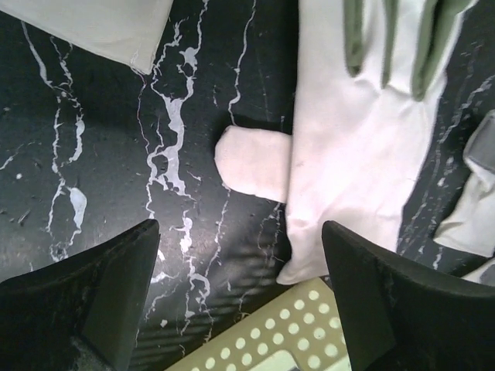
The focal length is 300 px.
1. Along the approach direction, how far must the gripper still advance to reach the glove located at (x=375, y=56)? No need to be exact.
Roughly 4 in.
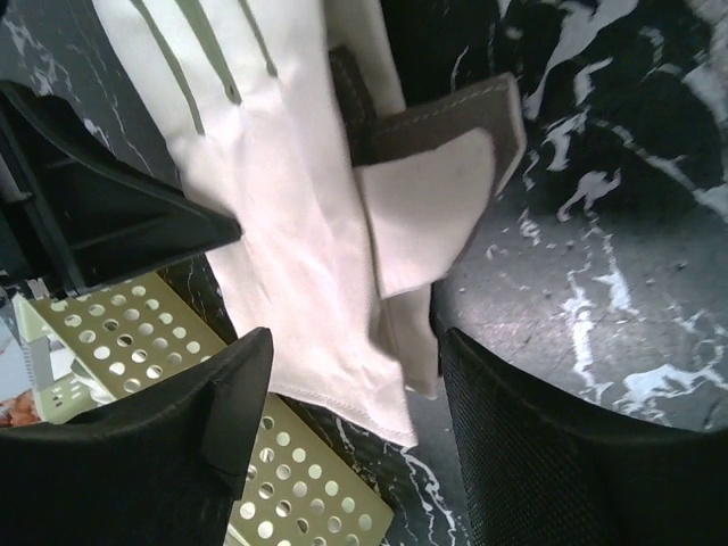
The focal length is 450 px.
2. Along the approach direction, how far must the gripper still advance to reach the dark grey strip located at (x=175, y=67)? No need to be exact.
Roughly 5 in.
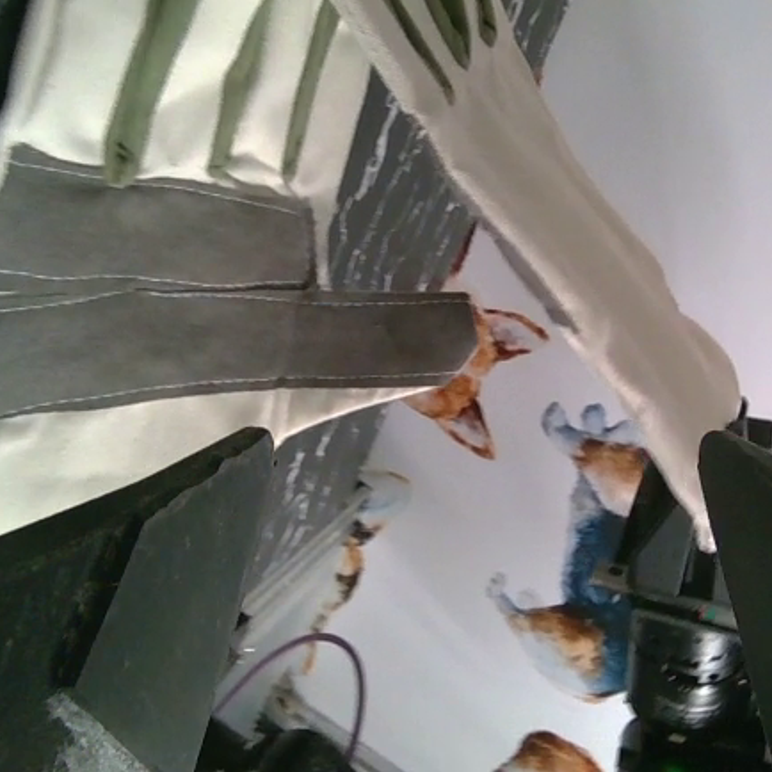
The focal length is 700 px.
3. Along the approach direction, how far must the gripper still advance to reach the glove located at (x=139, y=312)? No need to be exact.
Roughly 3 in.
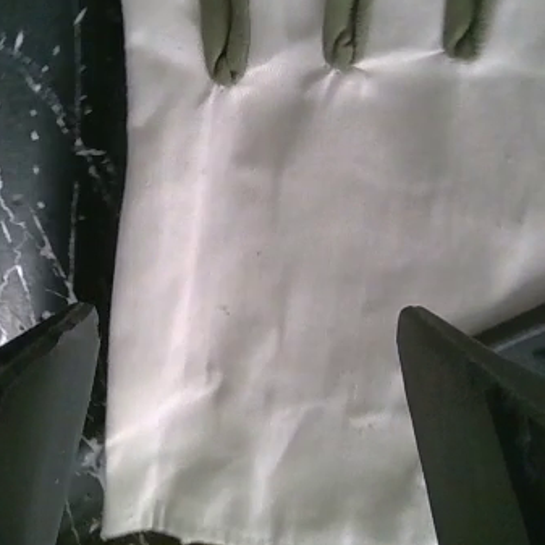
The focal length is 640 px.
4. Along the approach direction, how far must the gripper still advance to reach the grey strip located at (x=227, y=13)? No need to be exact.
Roughly 3 in.
